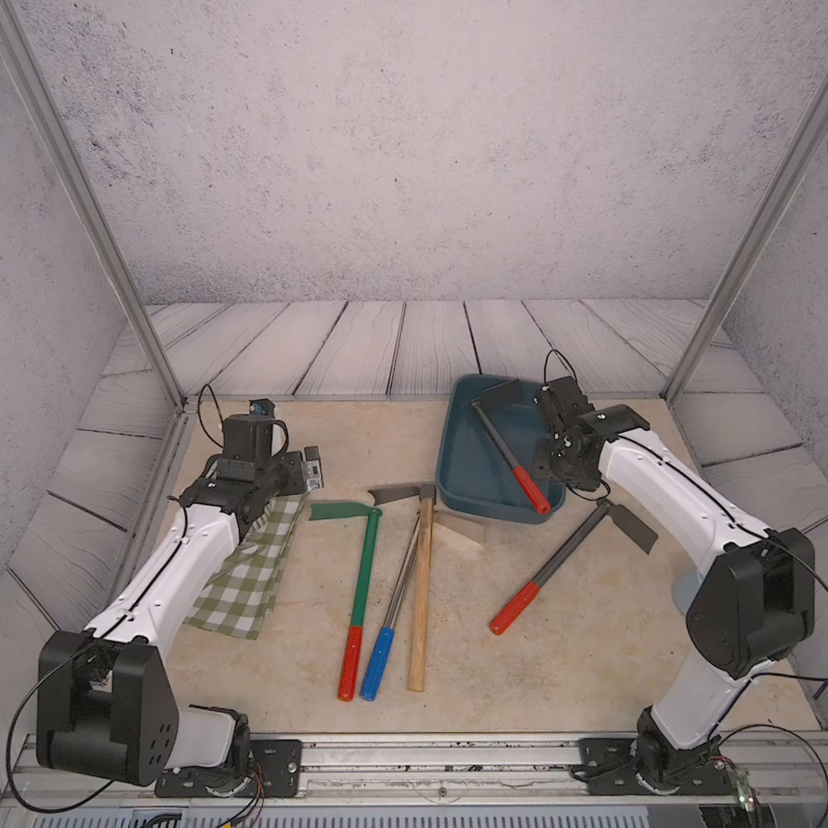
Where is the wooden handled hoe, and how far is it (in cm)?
(386, 491), 105.6 cm
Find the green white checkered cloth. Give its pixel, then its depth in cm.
(241, 602), 90.6 cm
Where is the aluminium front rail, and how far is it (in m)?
(775, 772), 0.759 m
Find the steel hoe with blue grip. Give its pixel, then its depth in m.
(380, 648), 0.842 m
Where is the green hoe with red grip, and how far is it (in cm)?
(352, 653), 83.7 cm
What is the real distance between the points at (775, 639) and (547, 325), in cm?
77.8
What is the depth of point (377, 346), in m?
1.163
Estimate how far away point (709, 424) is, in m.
1.225
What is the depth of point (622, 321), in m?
1.123
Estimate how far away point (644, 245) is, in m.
0.983
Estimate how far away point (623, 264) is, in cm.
101.9
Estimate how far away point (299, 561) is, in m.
0.965
